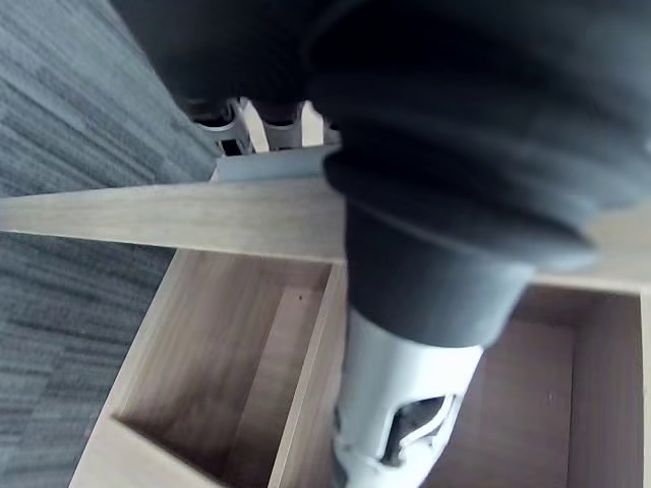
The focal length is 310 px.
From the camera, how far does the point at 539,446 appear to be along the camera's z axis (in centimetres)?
47.6

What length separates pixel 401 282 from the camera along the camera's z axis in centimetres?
5.1

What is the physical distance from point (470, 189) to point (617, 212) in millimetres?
38

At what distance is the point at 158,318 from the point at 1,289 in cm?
24.0

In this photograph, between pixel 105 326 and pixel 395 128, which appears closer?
pixel 395 128

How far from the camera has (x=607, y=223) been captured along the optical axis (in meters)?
0.060

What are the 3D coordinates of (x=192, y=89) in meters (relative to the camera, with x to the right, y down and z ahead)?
(-0.031, -0.036, 0.068)

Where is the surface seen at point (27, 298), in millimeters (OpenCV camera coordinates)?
(-512, 78, 513)

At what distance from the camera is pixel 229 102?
85 millimetres

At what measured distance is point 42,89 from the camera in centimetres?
50.9

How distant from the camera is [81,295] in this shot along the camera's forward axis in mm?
582

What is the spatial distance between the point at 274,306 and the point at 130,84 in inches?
24.26

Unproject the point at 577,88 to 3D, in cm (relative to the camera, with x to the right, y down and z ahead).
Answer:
(2.8, -1.8, 3.5)

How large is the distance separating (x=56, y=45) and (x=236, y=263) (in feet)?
1.696

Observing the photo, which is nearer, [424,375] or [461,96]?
[461,96]

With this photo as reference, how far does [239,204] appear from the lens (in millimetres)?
94

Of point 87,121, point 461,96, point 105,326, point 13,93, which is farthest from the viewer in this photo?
point 105,326

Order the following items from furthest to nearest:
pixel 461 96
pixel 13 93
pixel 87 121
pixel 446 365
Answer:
pixel 87 121 > pixel 13 93 > pixel 446 365 > pixel 461 96

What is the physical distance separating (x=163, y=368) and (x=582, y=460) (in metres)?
0.734

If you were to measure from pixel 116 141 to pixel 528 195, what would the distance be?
763 millimetres

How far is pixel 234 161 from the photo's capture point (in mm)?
117

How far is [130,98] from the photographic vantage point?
630mm

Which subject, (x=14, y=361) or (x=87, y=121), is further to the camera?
(x=87, y=121)
